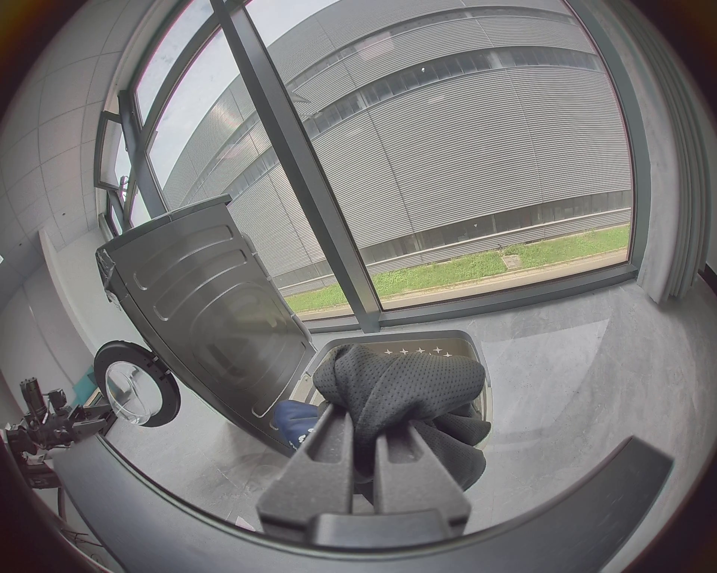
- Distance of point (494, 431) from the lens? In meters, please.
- About 0.396 m
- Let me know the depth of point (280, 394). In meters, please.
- About 0.545 m
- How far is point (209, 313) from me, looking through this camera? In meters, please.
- About 0.413 m
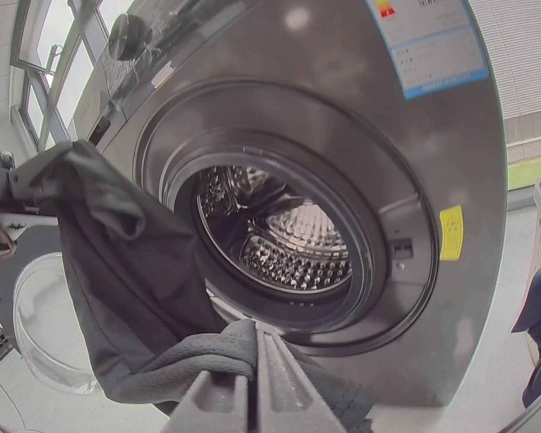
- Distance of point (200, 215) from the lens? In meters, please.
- About 0.427 m
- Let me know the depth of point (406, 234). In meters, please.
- About 0.196 m
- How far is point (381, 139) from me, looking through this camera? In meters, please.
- About 0.160 m
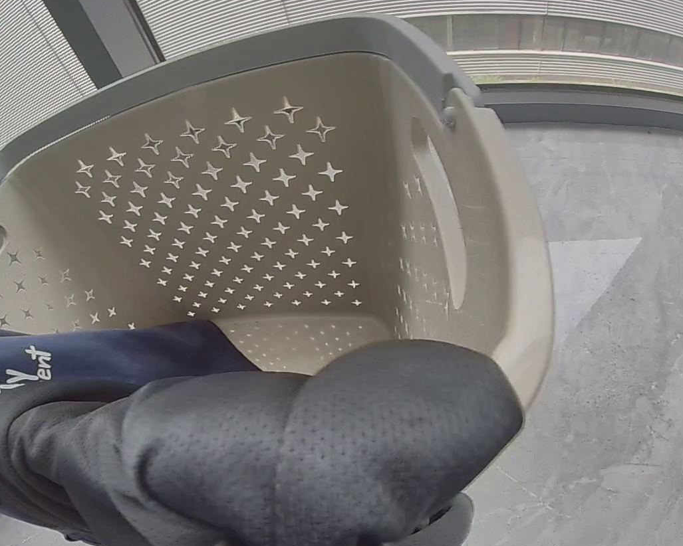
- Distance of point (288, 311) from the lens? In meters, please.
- About 0.458 m
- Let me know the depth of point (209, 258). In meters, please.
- About 0.375 m
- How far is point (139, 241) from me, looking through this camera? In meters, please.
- About 0.342 m
